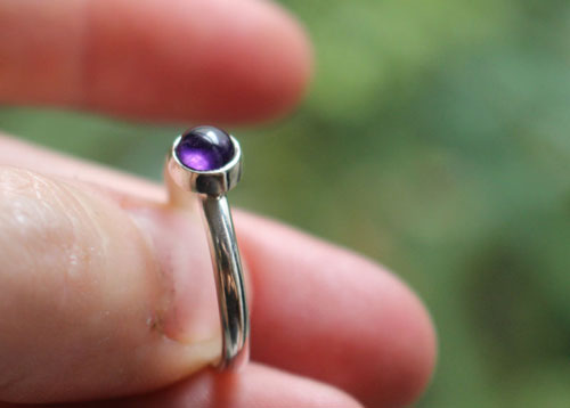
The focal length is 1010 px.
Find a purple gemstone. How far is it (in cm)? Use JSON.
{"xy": [205, 148], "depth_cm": 9.3}
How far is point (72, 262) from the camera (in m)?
0.09
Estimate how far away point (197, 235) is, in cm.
10.7
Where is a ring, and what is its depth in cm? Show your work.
Position in the image: (210, 184)
Opposite edges: (198, 127), (239, 366)
Apparent size = √((239 − 198)² + (366 − 127)²) = 242 px
Physical size ≈ 2.3 cm
Depth = focal length × physical size ÷ apparent size = 1010 × 2.3 ÷ 242 = 9.6 cm
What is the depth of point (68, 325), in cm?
9.0
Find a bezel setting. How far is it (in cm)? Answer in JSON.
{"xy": [205, 176], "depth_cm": 9.1}
